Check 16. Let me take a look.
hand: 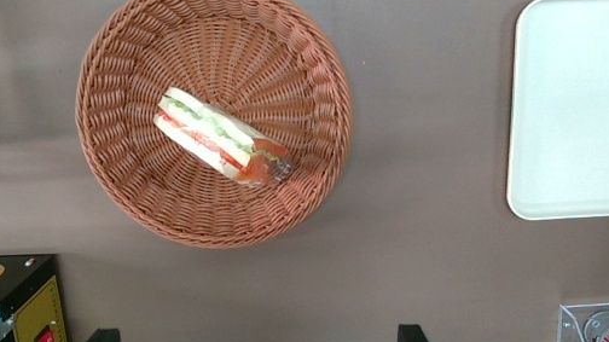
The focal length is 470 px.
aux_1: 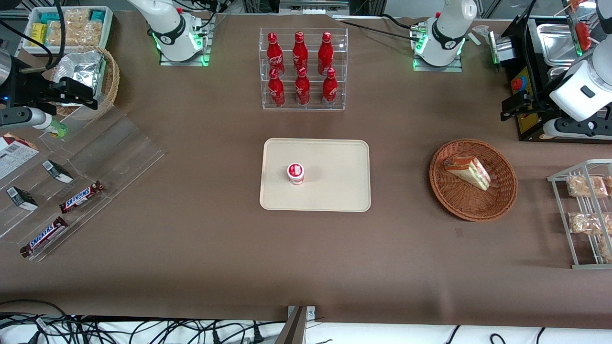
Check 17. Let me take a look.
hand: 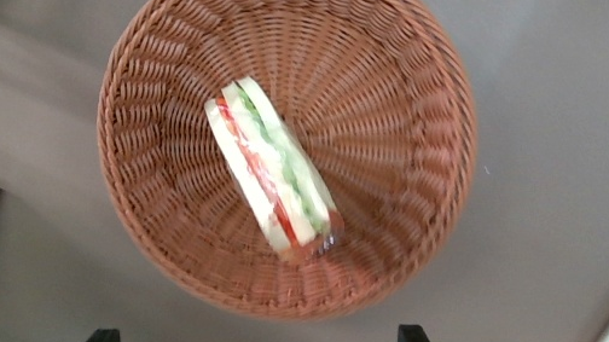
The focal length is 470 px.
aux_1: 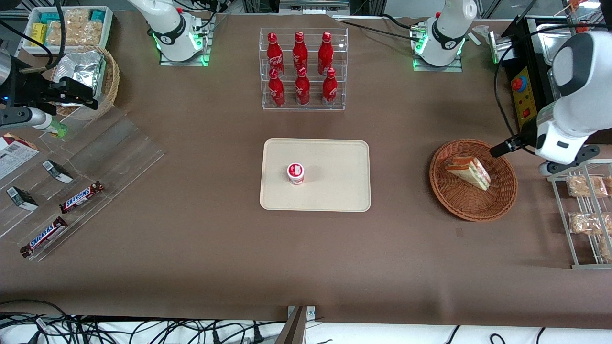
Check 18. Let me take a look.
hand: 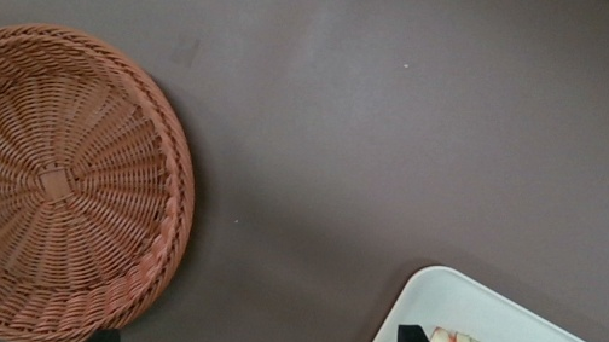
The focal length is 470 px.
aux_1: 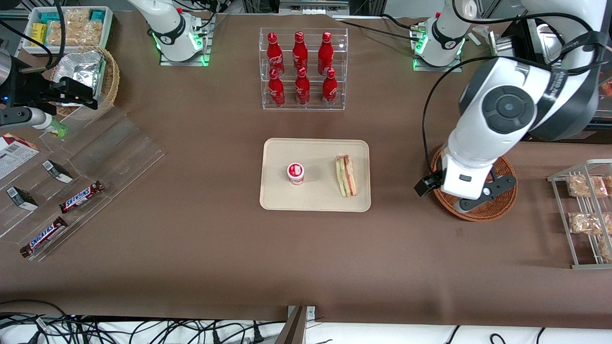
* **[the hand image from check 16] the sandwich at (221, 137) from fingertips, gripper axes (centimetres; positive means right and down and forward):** (-5.5, -2.6, 30.7)
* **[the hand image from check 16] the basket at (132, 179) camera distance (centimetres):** 54.3
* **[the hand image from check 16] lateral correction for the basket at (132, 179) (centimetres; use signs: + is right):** -17.0
